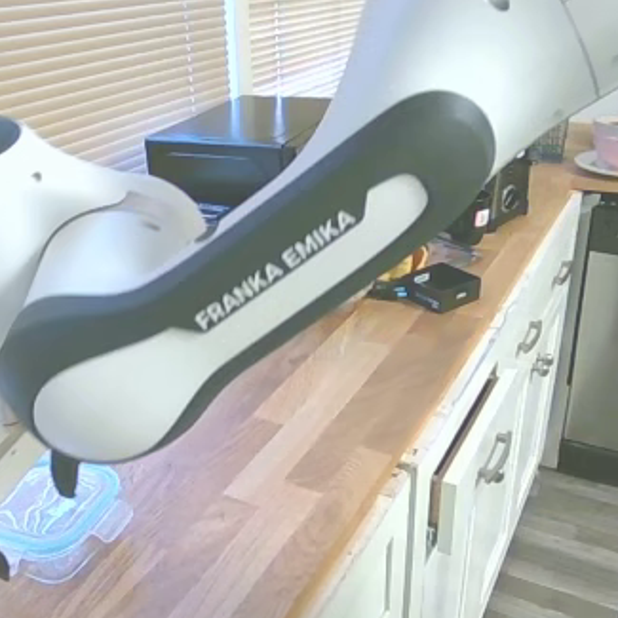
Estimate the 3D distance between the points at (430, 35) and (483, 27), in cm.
2.1
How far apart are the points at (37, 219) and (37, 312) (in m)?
0.078
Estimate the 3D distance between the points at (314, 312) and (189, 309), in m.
0.057
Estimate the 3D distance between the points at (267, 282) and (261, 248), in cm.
1.7
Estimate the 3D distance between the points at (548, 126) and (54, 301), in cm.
24.1
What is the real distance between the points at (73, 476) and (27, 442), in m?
0.113
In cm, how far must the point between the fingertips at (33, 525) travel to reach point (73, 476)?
5.0
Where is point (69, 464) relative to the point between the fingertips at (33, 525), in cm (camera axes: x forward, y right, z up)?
0.1, 3.0, 5.0
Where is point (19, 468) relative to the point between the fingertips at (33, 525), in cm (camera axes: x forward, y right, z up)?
-8.8, 1.6, 6.4
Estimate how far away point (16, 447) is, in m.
0.520
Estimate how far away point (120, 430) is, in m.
0.356
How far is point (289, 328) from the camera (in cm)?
34.4
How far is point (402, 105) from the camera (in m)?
0.305
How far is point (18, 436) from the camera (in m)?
0.519
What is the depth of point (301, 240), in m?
0.318
